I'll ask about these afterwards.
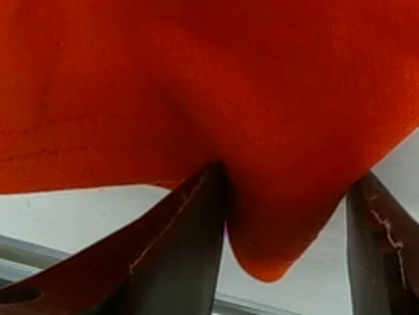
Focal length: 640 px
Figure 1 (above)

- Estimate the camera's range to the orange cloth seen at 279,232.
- That's 15.1cm.
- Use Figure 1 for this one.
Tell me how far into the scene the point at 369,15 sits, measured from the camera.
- 11.4cm, roughly.
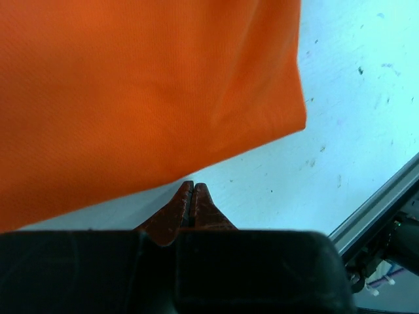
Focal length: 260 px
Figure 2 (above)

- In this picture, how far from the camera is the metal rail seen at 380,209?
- About 31.1cm.
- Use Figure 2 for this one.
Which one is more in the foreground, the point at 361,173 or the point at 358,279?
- That would be the point at 361,173.
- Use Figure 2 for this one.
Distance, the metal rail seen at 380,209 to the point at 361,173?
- approx 8.1cm
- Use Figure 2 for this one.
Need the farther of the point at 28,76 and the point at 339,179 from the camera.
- Looks like the point at 339,179.
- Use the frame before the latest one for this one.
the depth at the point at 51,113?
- Its depth is about 14.0cm.
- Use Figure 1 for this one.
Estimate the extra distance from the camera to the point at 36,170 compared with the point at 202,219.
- Something like 2.3cm.
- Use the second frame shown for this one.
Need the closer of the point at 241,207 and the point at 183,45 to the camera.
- I'd say the point at 183,45.
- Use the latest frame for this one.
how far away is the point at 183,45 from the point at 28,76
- Somewhere around 7.2cm.
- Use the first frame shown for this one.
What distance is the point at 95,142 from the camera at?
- 14.5cm, roughly.
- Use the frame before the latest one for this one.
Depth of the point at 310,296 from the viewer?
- Close to 17.9cm.
